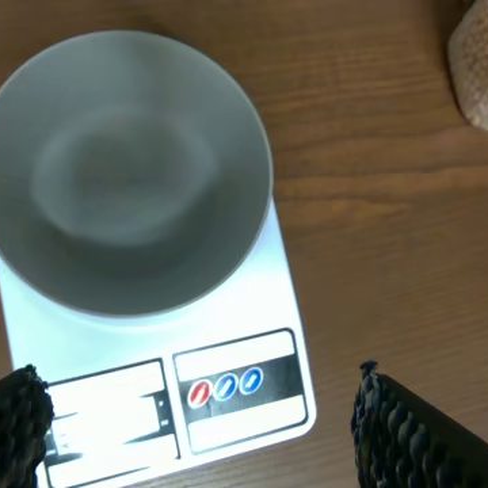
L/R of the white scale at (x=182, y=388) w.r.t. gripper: Left.
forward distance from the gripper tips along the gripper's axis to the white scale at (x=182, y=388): 10.4 cm.
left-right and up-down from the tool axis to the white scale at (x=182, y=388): 1.1 cm to the left, then 9.8 cm down.
